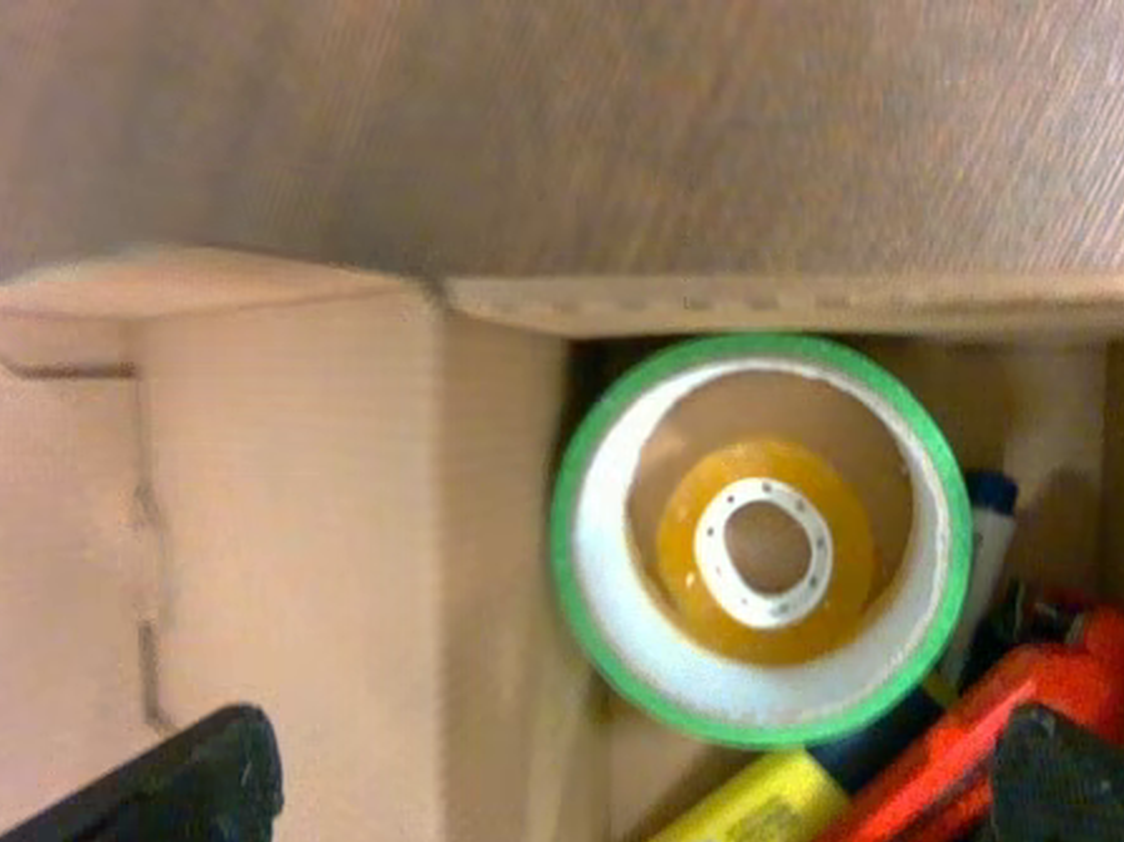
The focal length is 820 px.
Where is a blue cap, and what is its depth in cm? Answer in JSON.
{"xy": [989, 486], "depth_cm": 20.4}
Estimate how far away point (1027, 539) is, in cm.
20.9
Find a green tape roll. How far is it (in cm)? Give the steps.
Position in the image: (722, 699)
Endpoints: (551, 541), (969, 541)
Apparent span = 969 − 551 = 418 px
Actual span ≈ 8.8 cm
Distance = focal length × actual span ÷ apparent span = 820 × 8.8 ÷ 418 = 17.3 cm
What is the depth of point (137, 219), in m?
0.26
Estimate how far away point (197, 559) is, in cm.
19.9
